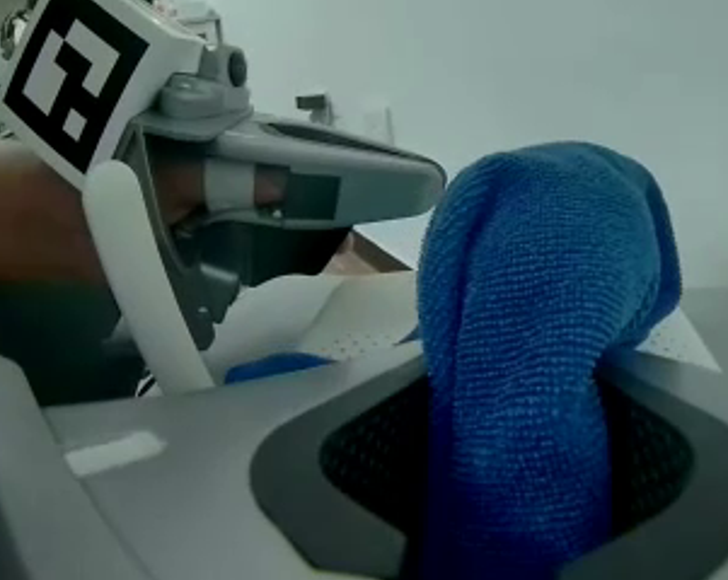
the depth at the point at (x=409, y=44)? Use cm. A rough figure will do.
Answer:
48 centimeters
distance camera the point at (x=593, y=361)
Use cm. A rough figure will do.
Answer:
8 centimeters
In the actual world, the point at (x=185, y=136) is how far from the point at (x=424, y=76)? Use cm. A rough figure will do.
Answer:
46 centimeters
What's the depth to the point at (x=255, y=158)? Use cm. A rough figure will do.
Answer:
14 centimeters
